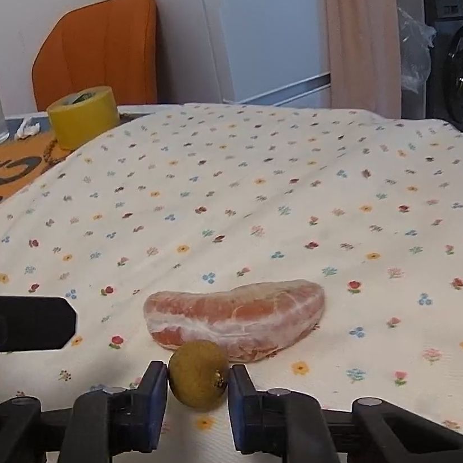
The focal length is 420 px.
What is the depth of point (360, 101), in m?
1.020
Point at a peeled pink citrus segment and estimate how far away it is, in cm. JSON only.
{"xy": [234, 314], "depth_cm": 18.3}
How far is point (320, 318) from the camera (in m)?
0.196
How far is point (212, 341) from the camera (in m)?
0.180
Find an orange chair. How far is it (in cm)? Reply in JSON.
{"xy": [98, 47], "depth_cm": 97.1}
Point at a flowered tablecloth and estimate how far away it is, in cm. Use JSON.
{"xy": [301, 193], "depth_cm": 26.7}
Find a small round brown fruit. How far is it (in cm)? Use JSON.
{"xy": [197, 376], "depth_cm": 16.3}
